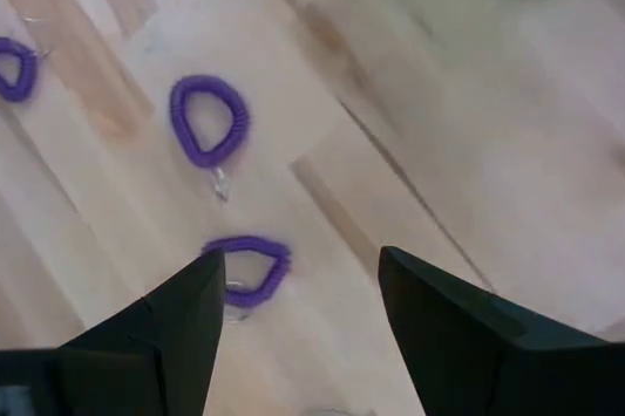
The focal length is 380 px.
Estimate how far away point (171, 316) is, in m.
0.067
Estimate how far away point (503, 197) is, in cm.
18.7
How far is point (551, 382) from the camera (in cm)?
5.0
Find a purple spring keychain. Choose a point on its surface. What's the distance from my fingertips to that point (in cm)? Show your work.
Where the fingertips would meet: pixel (310, 268), depth: about 10.9 cm
Purple spring keychain: pixel (196, 83), depth: about 22.6 cm
Ahead = object depth - fingertip depth = 22.6 - 10.9 = 11.7 cm
Right of the fingertips: about -5.6 cm
Down from the fingertips: about -9.0 cm
Distance = sqrt(ahead^2 + right^2 + down^2) = sqrt(11.7^2 + (-5.6)^2 + (-9.0)^2) = 15.8 cm
